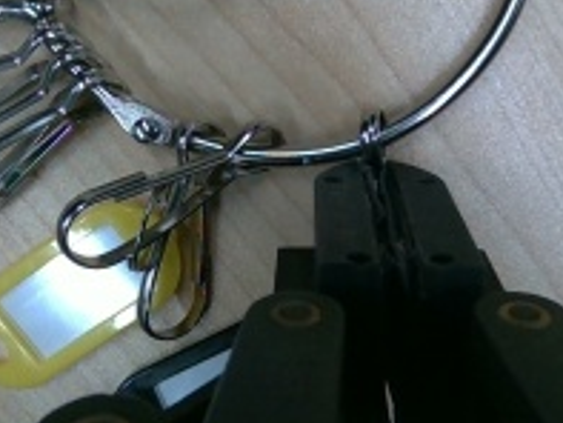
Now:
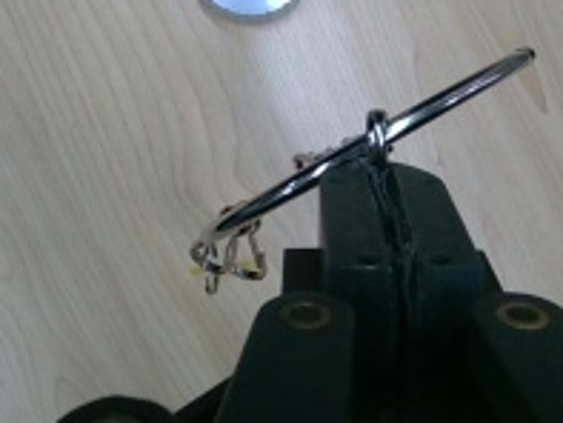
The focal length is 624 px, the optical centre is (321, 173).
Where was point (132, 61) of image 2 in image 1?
out of view
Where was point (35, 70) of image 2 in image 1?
out of view
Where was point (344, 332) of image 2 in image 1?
on the gripper
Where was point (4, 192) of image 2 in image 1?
out of view
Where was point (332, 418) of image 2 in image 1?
on the gripper
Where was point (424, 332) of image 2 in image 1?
on the gripper
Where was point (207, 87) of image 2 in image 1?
out of view
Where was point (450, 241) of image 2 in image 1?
on the gripper
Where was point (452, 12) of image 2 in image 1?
out of view
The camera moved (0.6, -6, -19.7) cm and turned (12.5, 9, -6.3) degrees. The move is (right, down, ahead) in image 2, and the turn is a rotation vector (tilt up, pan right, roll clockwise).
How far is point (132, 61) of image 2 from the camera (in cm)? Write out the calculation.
In image 1: out of view, so can't triangulate
Estimated depth ≈ 29.9 cm
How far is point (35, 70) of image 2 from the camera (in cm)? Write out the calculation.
In image 1: out of view, so can't triangulate
Estimated depth ≈ 29.3 cm
